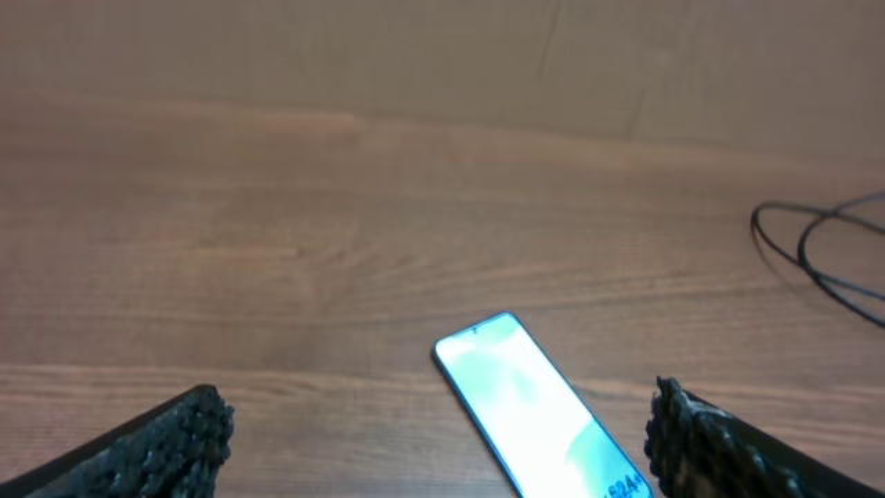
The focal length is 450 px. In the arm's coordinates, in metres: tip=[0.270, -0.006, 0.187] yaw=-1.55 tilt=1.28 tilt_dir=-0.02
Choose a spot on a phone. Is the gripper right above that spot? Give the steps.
Phone: pixel (563, 461)
Where the gripper would land: below the image
Offset right in the image ≈ 0.102 m
Offset up in the image ≈ 0.068 m
Image right, in the arm's axes = (cos(yaw), sin(yaw)) = (cos(-1.55), sin(-1.55)) = (0.021, -1.000)
Image up, in the arm's axes = (-sin(yaw), cos(yaw)) = (1.000, 0.021)
Move = offset right × image right + offset up × image up = 0.102 × (0.021, -1.000) + 0.068 × (1.000, 0.021) = (0.070, -0.101) m
Goal = tip + move = (0.270, -0.006) + (0.070, -0.101) = (0.340, -0.107) m
Distance to move = √(0.070² + (-0.101)²) = 0.123 m
Lined up (within 0.02 m)? 0.123 ≥ 0.02, so no
